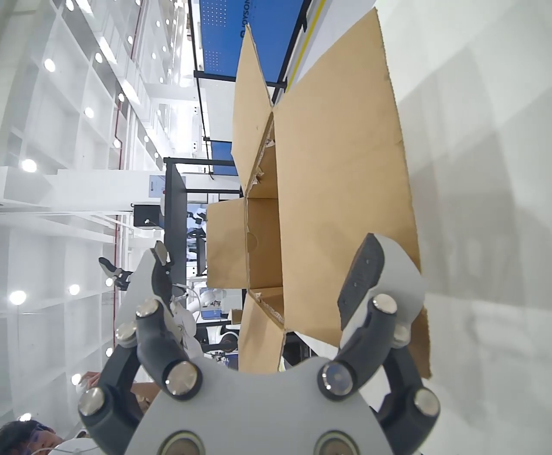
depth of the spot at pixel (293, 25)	1.971 meters
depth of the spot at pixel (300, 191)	0.176 meters
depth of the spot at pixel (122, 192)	3.402 meters
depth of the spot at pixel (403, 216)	0.102 meters
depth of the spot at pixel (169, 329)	0.073 meters
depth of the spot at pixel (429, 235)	0.219 meters
